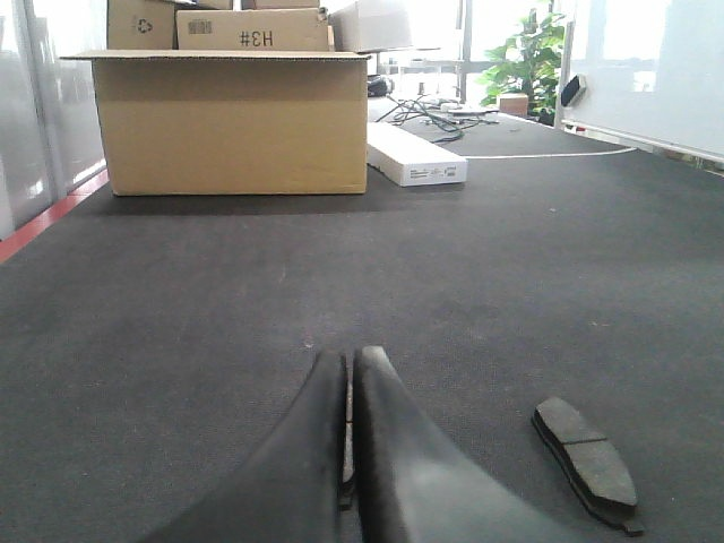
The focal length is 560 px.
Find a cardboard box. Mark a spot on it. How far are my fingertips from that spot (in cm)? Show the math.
Where the fingertips would meet: pixel (349, 386), depth ≈ 12.0 cm
Cardboard box: pixel (197, 121), depth ≈ 95.8 cm
Ahead = object depth - fingertip depth = 95.8 - 12.0 = 83.8 cm
Right of the fingertips ≈ -25.8 cm
Down from the fingertips ≈ -24.6 cm
Total distance = √(ahead² + right² + down²) = √(83.8² + (-25.8)² + (-24.6)²) = 91.1 cm
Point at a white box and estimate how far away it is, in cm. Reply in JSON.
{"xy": [405, 157], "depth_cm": 112.1}
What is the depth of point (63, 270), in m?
0.679
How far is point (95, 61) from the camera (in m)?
0.907
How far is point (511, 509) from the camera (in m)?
0.065
